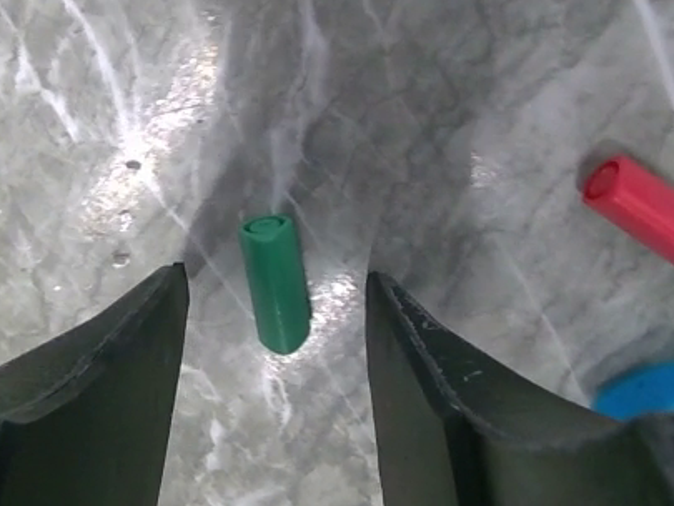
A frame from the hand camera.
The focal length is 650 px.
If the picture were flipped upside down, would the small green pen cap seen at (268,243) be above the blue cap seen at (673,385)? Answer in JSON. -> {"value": "no"}
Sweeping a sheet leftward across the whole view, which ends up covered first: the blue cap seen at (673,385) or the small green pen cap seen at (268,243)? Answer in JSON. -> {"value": "the blue cap"}
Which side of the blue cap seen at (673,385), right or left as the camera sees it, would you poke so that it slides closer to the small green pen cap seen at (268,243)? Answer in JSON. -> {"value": "right"}
